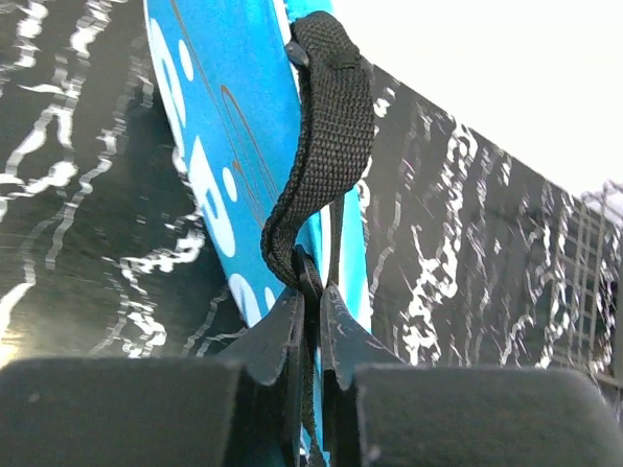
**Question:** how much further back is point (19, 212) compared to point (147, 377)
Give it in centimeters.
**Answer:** 25.1 cm

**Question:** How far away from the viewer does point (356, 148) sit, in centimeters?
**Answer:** 10.9 cm

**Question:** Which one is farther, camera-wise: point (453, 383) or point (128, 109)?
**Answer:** point (128, 109)

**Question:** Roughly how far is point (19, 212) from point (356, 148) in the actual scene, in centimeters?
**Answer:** 28.1 cm

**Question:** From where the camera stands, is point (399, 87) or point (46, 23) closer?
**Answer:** point (46, 23)

